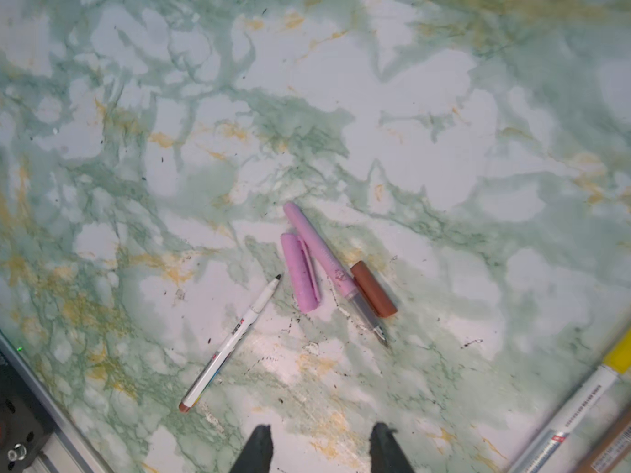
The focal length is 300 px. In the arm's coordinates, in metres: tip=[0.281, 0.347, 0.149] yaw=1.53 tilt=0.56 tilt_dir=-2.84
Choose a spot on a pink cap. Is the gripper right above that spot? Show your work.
Pink cap: pixel (299, 272)
Going straight down, the gripper lands at: (353, 350)
Offset right in the image ≈ -0.038 m
Offset up in the image ≈ 0.053 m
Image right, in the arm's axes = (cos(yaw), sin(yaw)) = (cos(1.53), sin(1.53)) = (0.041, 0.999)
Image up, in the arm's axes = (-sin(yaw), cos(yaw)) = (-0.999, 0.041)
Move = offset right · image right + offset up · image up = -0.038 · (0.041, 0.999) + 0.053 · (-0.999, 0.041) = (-0.055, -0.036) m
Target = tip + move = (0.281, 0.347) + (-0.055, -0.036) = (0.226, 0.311) m
Distance to move = √((-0.055)² + (-0.036)²) = 0.066 m
Lined up (within 0.02 m)? 0.066 ≥ 0.02, so no
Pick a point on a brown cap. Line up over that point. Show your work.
Brown cap: pixel (374, 289)
Going straight down, the gripper lands at: (353, 350)
Offset right in the image ≈ 0.016 m
Offset up in the image ≈ 0.042 m
Image right, in the arm's axes = (cos(yaw), sin(yaw)) = (cos(1.53), sin(1.53)) = (0.041, 0.999)
Image up, in the arm's axes = (-sin(yaw), cos(yaw)) = (-0.999, 0.041)
Move = offset right · image right + offset up · image up = 0.016 · (0.041, 0.999) + 0.042 · (-0.999, 0.041) = (-0.041, 0.018) m
Target = tip + move = (0.281, 0.347) + (-0.041, 0.018) = (0.240, 0.365) m
Distance to move = √((-0.041)² + 0.018²) = 0.045 m
Lined up before the move (within 0.02 m)? 0.045 ≥ 0.02, so no
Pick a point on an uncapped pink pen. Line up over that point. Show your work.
Uncapped pink pen: pixel (318, 251)
Going straight down, the gripper lands at: (353, 350)
Offset right in the image ≈ -0.024 m
Offset up in the image ≈ 0.068 m
Image right, in the arm's axes = (cos(yaw), sin(yaw)) = (cos(1.53), sin(1.53)) = (0.041, 0.999)
Image up, in the arm's axes = (-sin(yaw), cos(yaw)) = (-0.999, 0.041)
Move = offset right · image right + offset up · image up = -0.024 · (0.041, 0.999) + 0.068 · (-0.999, 0.041) = (-0.069, -0.021) m
Target = tip + move = (0.281, 0.347) + (-0.069, -0.021) = (0.212, 0.326) m
Distance to move = √((-0.069)² + (-0.021)²) = 0.072 m
Lined up before the move (within 0.02 m)? 0.072 ≥ 0.02, so no
